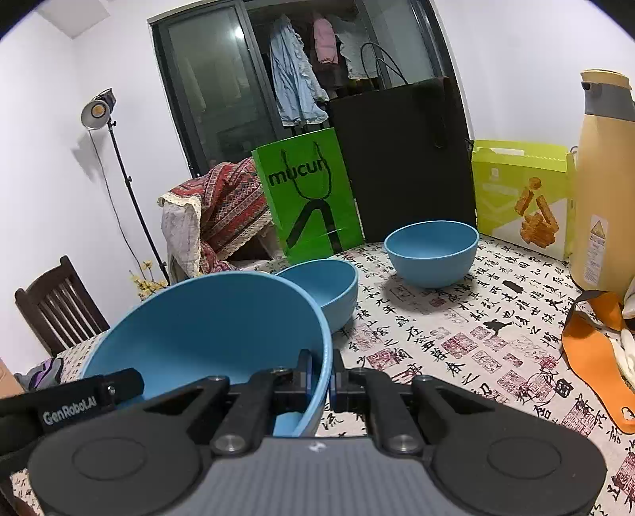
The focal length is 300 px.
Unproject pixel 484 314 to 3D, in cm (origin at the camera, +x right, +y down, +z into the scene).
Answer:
(22.1, 3.6, 34.8)

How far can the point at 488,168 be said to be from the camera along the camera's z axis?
1.504 feet

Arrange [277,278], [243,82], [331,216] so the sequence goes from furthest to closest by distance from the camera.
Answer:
[243,82] > [331,216] > [277,278]

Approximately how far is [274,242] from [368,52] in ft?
8.020

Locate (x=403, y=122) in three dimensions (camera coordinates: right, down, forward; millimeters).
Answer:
(168, -323, 500)

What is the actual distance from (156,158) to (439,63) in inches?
95.20

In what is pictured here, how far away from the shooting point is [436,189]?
546 millimetres

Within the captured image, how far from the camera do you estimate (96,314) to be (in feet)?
3.354

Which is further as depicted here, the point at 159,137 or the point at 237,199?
the point at 159,137

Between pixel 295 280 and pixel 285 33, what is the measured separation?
106.48 inches

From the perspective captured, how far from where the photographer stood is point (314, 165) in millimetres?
568

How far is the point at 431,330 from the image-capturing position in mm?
357

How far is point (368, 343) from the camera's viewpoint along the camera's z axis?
0.371 meters

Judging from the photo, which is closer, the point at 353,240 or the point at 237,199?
the point at 353,240

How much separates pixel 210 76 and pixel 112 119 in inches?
29.27

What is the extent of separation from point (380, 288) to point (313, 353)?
1.172 ft

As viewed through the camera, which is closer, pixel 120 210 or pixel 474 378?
pixel 474 378

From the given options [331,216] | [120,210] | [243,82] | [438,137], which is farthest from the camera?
[243,82]

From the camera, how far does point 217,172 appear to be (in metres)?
1.043

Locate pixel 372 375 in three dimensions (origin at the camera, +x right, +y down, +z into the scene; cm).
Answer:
(1.9, 3.0, 9.6)

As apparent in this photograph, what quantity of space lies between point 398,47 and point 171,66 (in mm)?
1785

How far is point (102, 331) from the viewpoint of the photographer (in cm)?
103.9

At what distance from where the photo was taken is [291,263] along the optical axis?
643mm
